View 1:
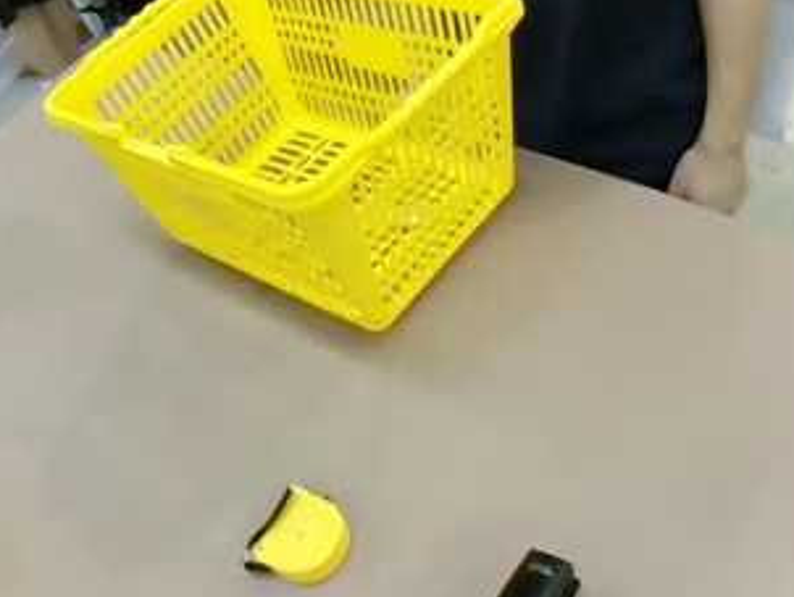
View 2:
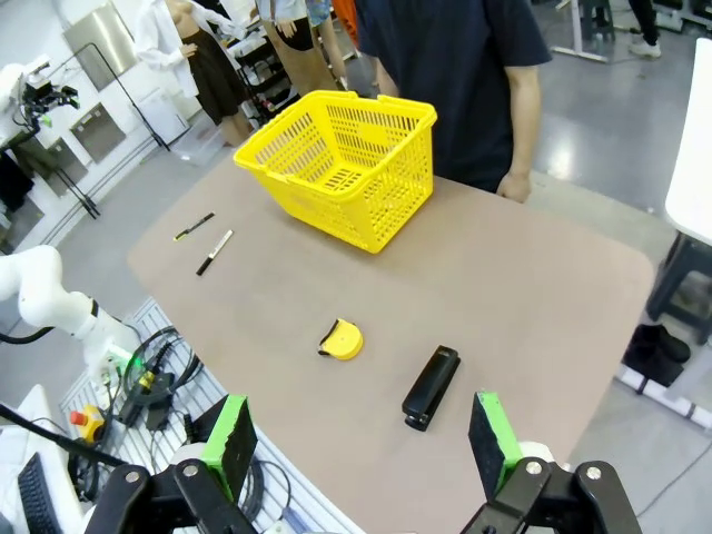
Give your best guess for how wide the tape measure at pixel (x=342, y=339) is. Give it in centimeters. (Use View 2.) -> Maybe 5.8 centimeters.
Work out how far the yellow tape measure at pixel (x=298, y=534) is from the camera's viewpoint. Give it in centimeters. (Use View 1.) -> Estimated at 62.4 centimeters.
